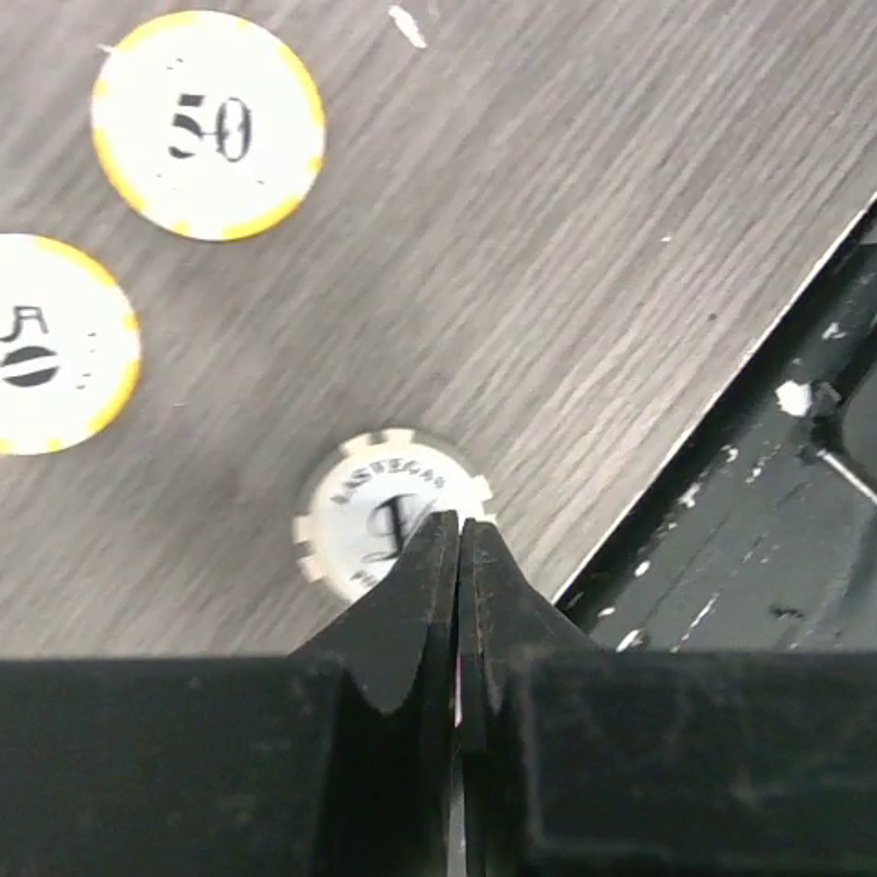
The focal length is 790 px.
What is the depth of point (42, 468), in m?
0.150
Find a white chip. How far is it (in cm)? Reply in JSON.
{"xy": [209, 110], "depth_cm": 14.3}
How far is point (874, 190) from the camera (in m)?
0.168
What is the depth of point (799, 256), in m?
0.168
